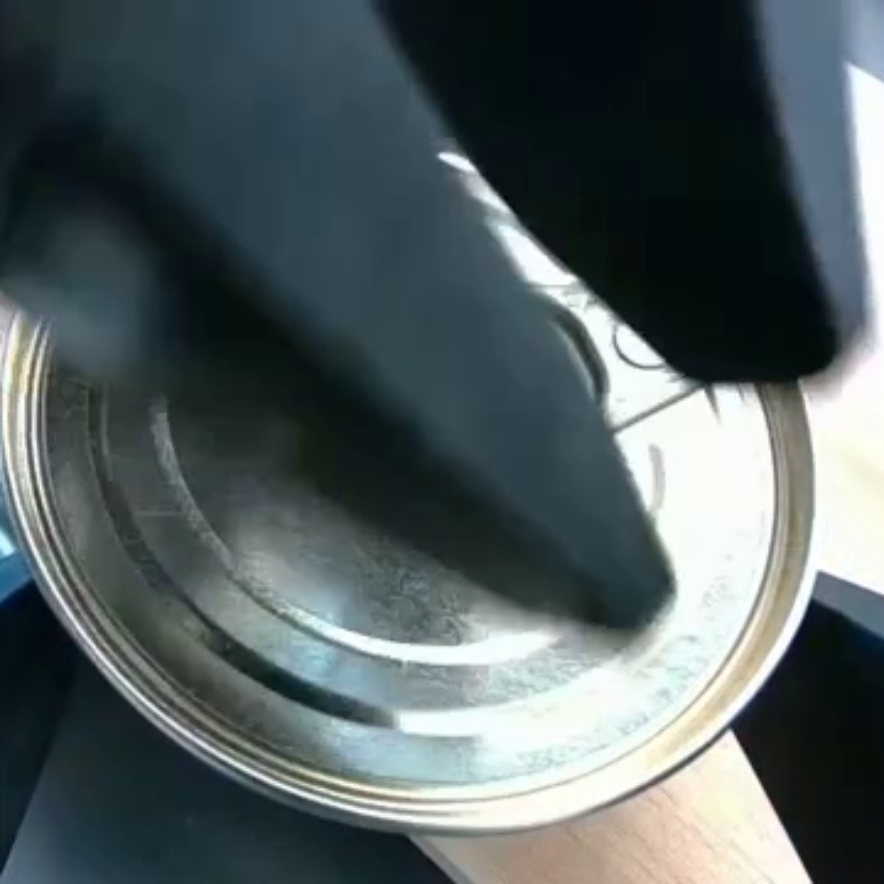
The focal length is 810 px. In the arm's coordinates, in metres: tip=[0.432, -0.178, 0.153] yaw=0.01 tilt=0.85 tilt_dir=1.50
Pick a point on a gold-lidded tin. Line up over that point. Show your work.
Gold-lidded tin: at (421, 710)
Spot straight below the gripper: (412, 579)
Offset right in the image: about -0.004 m
Offset up in the image: about -0.022 m
Image right, in the arm's axes = (cos(yaw), sin(yaw)) = (cos(0.01), sin(0.01)) = (1.000, 0.010)
Image up, in the arm's axes = (-sin(yaw), cos(yaw)) = (-0.010, 1.000)
Move = offset right * image right + offset up * image up = -0.004 * (1.000, 0.010) + (-0.022) * (-0.010, 1.000) = (-0.004, -0.022) m
Goal = tip + move = (0.432, -0.178) + (-0.004, -0.022) = (0.428, -0.200) m
Length of the move = sqrt((-0.004)^2 + (-0.022)^2) = 0.022 m
Already lined up (within 0.02 m)? 0.022 >= 0.02, so no
